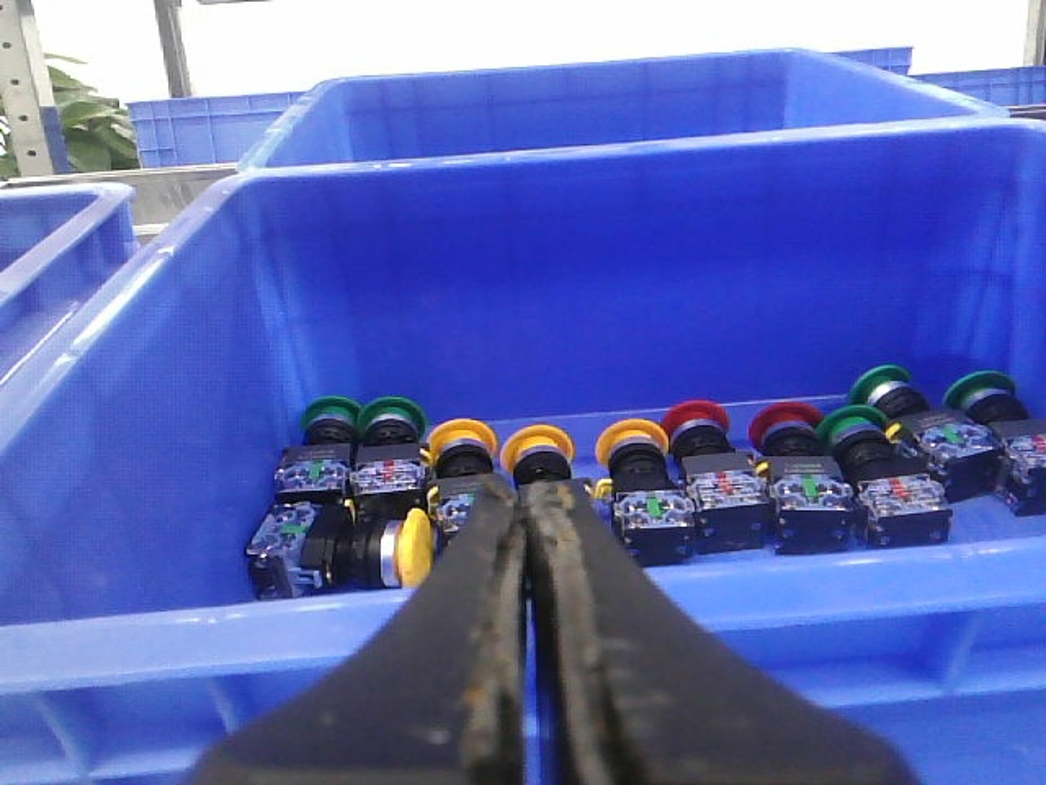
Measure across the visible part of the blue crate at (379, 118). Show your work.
Real size ~ 42.2 cm
Opposite edges: (274, 125), (908, 81)
Size in the image = sqrt((908 - 274)**2 + (125 - 81)**2) = 636 px
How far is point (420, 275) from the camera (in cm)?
43.2
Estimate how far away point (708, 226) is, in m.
0.43
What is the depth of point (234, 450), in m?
0.35
